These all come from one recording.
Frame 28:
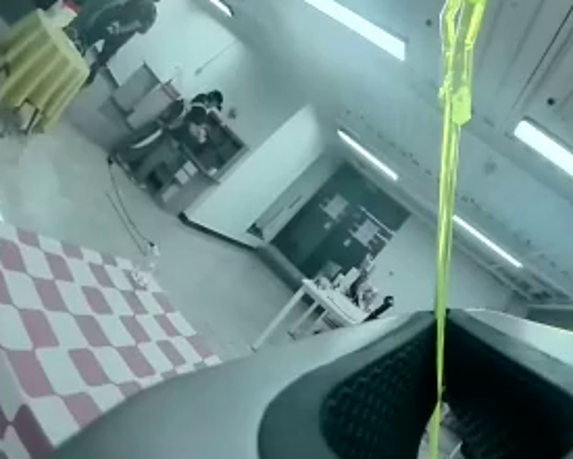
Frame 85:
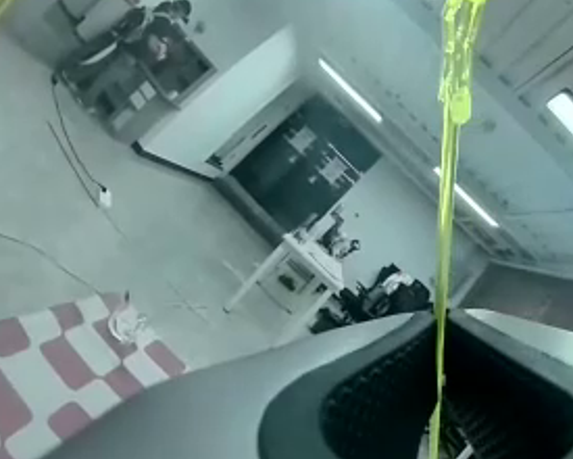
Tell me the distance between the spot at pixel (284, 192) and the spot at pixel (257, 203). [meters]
0.44 metres
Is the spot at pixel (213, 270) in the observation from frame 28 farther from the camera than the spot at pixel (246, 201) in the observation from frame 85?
nope
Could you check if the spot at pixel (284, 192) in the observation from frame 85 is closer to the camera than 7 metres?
yep
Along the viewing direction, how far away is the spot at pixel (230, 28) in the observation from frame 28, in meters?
4.66 metres
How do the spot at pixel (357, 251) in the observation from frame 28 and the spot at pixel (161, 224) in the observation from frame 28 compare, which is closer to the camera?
the spot at pixel (161, 224) in the observation from frame 28
